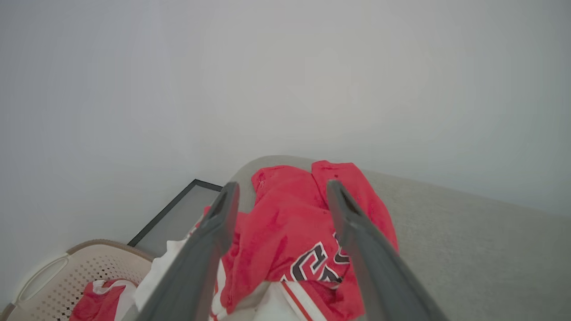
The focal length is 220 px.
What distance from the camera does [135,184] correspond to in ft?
2.064

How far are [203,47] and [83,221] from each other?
20.64 inches

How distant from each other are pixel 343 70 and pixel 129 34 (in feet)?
1.644

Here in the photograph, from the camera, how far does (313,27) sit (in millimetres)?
456

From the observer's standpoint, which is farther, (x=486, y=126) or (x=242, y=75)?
(x=242, y=75)

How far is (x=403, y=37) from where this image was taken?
0.413 metres

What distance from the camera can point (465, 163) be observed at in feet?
1.636

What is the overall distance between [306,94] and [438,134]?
0.315 meters

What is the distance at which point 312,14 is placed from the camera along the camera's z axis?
443mm

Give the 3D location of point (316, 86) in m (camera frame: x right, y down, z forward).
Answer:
(0.078, -0.163, 0.521)

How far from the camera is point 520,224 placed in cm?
32.1

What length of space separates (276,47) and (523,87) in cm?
50.3

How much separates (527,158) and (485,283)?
1.305 feet

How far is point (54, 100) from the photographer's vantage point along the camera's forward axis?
1.307 feet

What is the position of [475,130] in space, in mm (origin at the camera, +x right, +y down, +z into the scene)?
(412, -54, 457)

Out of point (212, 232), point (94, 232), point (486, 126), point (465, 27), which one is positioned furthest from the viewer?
point (94, 232)

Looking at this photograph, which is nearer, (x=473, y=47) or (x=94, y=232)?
(x=473, y=47)

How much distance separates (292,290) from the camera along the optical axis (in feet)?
0.672

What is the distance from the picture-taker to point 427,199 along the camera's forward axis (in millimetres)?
362

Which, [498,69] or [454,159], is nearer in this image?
[498,69]

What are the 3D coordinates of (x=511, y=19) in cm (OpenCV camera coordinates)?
(39.1, -23.4, 34.7)

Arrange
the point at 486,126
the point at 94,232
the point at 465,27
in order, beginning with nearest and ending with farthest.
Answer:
the point at 465,27, the point at 486,126, the point at 94,232

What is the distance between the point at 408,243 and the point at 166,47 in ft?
2.337
